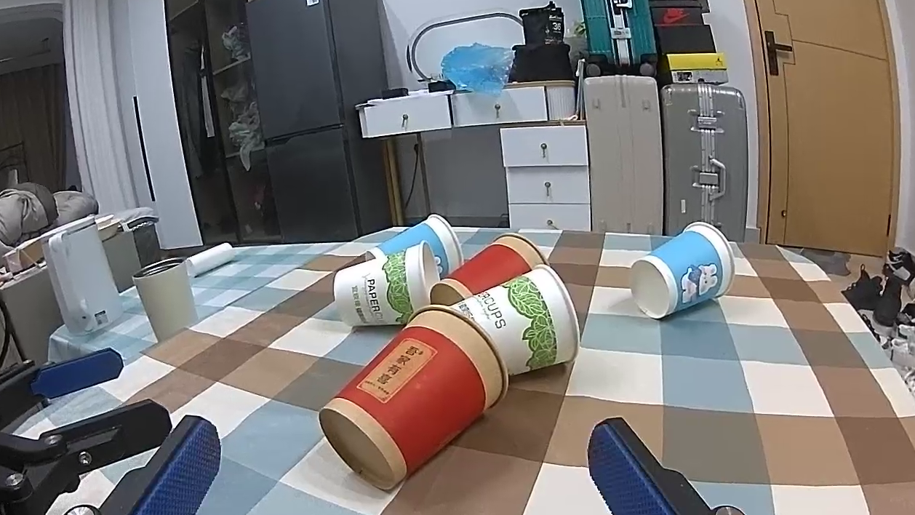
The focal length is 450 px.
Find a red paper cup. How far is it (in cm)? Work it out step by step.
Location: (441, 373)
Edge pixels: (349, 466), (483, 332)
Apparent span = √((483 − 349)² + (466 − 332)²) = 190 px
Actual span ≈ 9.9 cm
Distance from the camera = focal length × actual span ÷ apparent span = 450 × 9.9 ÷ 190 = 23.4 cm
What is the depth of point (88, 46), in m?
2.256
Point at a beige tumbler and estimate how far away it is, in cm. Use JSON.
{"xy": [163, 284], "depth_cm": 56.9}
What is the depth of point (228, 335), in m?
0.433
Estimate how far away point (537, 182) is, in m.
1.725
